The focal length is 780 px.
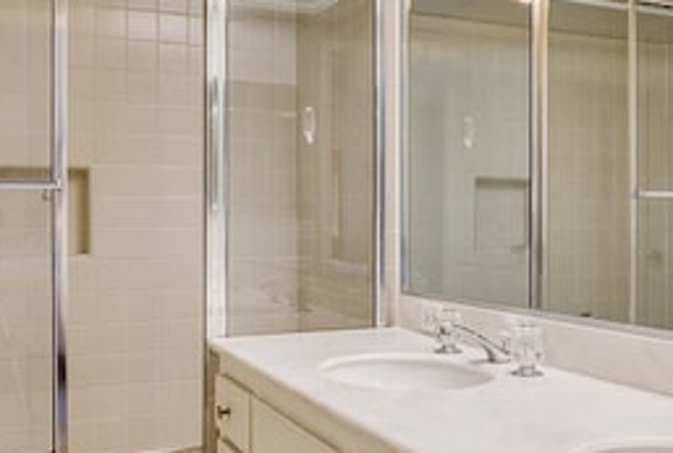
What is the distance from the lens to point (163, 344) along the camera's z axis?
9.96ft

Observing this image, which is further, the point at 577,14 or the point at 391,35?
the point at 391,35

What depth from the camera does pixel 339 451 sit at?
1331mm

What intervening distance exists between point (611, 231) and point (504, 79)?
2.05 feet

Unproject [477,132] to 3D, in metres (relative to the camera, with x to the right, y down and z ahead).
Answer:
(0.40, -0.27, 2.19)

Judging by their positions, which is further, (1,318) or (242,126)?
(1,318)

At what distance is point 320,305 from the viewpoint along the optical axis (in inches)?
95.5

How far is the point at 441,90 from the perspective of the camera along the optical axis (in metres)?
2.30

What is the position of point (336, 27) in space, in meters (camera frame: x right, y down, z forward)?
(0.01, -0.65, 2.58)

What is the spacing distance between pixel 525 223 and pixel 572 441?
960 mm

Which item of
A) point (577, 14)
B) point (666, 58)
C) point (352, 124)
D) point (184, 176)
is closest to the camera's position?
point (666, 58)

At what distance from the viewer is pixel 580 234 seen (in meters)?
1.78

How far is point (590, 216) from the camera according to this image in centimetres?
173

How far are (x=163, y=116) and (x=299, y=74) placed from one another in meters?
0.81

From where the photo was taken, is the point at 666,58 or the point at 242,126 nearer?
the point at 666,58

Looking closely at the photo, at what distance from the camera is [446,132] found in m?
2.28

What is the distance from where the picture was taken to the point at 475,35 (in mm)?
2186

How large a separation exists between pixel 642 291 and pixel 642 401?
0.88 feet

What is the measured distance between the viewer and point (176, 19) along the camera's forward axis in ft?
10.5

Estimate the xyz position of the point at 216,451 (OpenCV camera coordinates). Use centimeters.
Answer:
(-33, 63, 221)

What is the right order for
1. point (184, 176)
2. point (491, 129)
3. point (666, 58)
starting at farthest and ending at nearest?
point (184, 176) → point (491, 129) → point (666, 58)

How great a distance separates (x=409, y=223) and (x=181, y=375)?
871 mm

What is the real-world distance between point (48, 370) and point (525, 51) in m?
1.82
